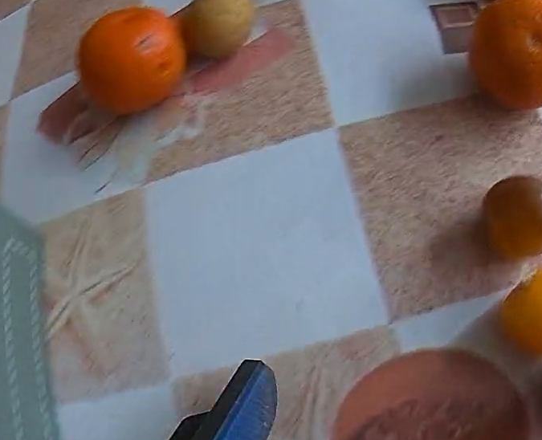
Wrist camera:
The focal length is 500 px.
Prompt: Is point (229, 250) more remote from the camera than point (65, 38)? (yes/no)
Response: no

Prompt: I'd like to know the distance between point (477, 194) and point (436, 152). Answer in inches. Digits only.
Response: 0.7

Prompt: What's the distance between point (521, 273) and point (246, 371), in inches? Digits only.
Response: 3.1

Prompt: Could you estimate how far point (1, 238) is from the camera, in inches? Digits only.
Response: 5.5

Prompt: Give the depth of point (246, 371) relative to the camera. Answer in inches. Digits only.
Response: 4.4

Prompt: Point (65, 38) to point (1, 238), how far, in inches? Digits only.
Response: 4.1

